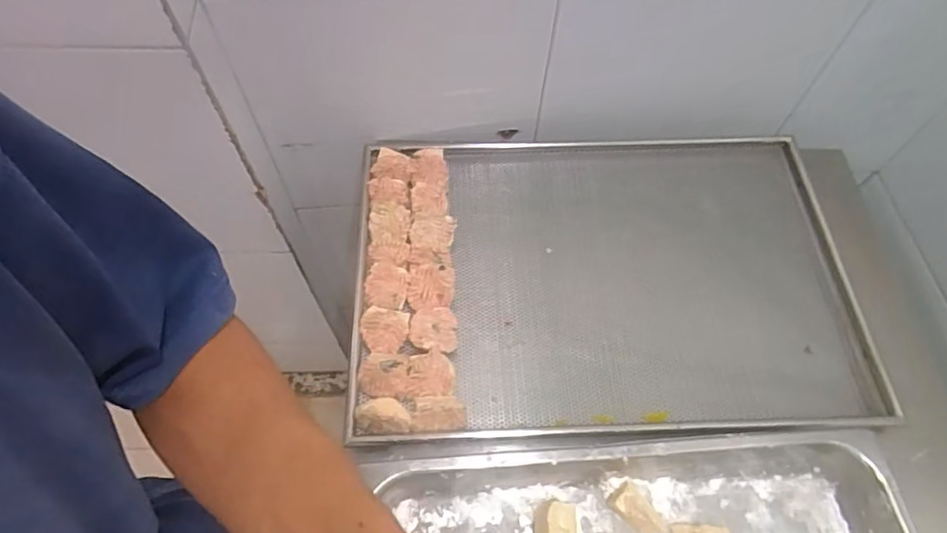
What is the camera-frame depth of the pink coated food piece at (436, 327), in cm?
64.2
